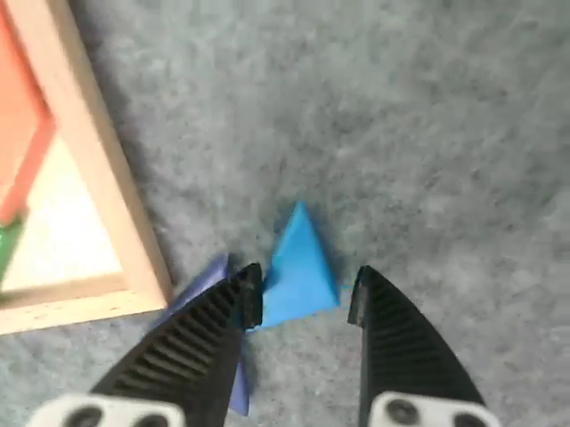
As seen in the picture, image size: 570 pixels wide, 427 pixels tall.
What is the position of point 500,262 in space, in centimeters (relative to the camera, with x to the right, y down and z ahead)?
(6.8, 1.7, 12.6)

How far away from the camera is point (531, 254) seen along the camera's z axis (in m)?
0.124

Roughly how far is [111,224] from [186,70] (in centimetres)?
4.8

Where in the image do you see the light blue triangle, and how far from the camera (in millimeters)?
[298,261], 122 millimeters

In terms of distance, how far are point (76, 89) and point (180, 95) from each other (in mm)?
25

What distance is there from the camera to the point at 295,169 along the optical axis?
4.56 inches

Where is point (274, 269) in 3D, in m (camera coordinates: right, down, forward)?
(-0.002, 0.019, 0.124)

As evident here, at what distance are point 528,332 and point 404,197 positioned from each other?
68mm

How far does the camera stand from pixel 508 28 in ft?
0.319

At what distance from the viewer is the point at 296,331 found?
0.142 metres

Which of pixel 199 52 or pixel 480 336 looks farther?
pixel 480 336

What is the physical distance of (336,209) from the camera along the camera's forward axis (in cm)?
12.1

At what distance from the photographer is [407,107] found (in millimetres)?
107

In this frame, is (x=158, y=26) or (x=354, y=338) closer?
(x=158, y=26)

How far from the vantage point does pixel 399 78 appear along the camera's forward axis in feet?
0.340

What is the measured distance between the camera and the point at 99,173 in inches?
4.27

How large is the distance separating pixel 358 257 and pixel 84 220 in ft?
0.277

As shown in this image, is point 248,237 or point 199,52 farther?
point 248,237
